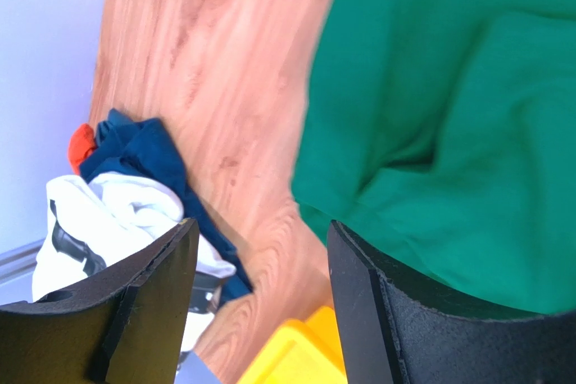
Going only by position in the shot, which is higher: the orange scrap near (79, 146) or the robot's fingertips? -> In the shot, the orange scrap near (79, 146) appears higher than the robot's fingertips.
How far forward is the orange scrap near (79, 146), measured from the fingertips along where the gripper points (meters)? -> About 0.219m, forward only.
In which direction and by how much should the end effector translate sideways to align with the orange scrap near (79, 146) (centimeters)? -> Looks like 21.4cm to the left.
